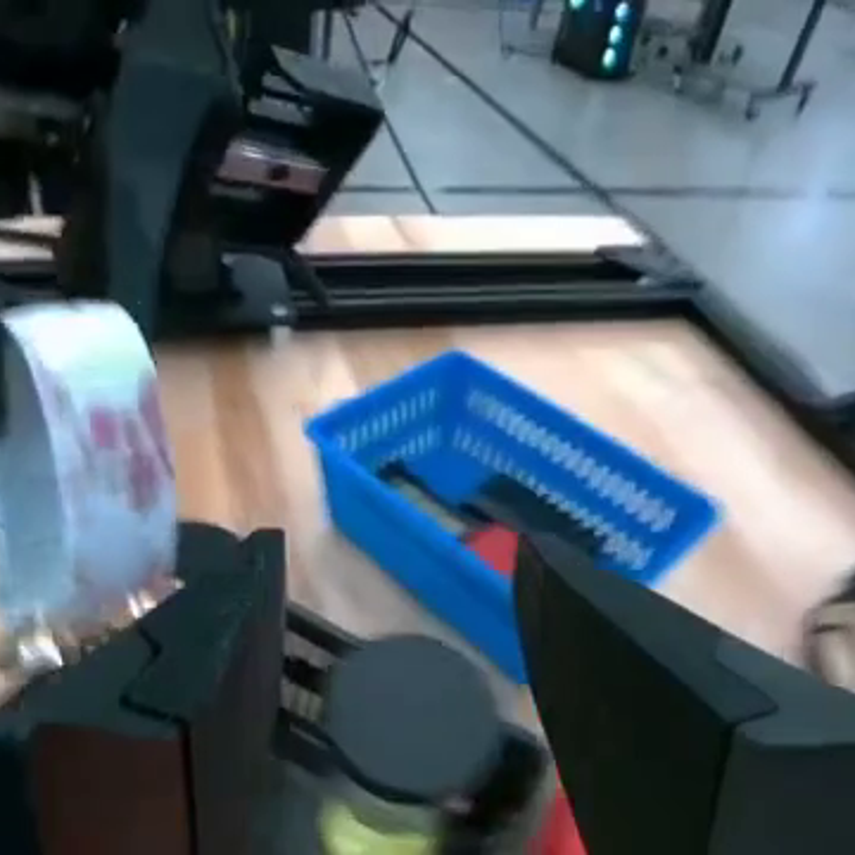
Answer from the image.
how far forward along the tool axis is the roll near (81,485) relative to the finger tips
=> Looks like 1.7 centimeters.
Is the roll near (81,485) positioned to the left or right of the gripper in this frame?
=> Left, judging by the image.
